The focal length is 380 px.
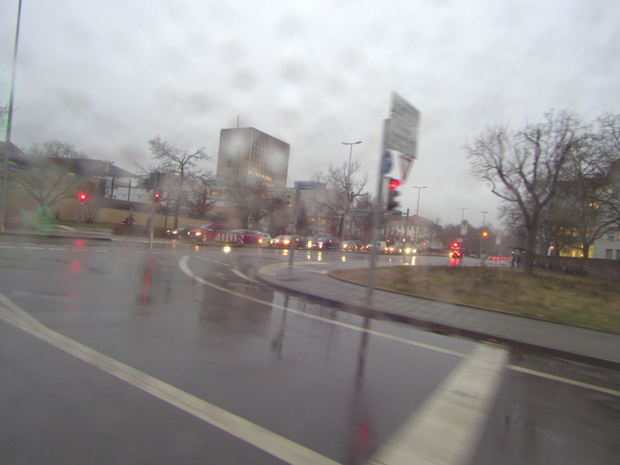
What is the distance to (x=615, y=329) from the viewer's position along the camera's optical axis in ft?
29.1

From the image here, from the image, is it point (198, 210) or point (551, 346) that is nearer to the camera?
point (551, 346)

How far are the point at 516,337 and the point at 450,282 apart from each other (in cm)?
665

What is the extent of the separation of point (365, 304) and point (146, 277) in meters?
5.79

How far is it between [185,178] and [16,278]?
157ft

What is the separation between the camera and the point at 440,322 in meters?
8.29

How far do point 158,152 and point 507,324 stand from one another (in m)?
50.6

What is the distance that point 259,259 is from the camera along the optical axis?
1852 cm

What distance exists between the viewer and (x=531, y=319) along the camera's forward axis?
9639 mm

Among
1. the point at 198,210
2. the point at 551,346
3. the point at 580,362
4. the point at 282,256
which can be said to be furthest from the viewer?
the point at 198,210

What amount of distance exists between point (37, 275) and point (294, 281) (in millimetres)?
6801

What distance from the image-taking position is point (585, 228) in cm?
5062

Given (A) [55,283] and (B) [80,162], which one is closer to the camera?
(A) [55,283]

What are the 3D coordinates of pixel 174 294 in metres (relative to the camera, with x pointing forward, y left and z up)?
(8.56, 3.02, -1.33)

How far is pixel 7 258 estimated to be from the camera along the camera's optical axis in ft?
30.4

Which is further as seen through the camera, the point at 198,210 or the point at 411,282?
the point at 198,210

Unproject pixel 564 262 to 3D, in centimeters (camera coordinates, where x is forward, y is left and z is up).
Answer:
(5331, -3589, -412)

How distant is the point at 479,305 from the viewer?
10.6m

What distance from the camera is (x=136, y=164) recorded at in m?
49.7

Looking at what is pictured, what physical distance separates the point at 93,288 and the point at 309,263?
1150 cm

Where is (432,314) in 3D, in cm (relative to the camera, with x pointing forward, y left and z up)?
(900, -291, -189)

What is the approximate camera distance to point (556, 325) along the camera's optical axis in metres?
9.11

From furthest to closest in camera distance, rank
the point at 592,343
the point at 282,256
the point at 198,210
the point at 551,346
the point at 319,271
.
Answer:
the point at 198,210 → the point at 282,256 → the point at 319,271 → the point at 592,343 → the point at 551,346
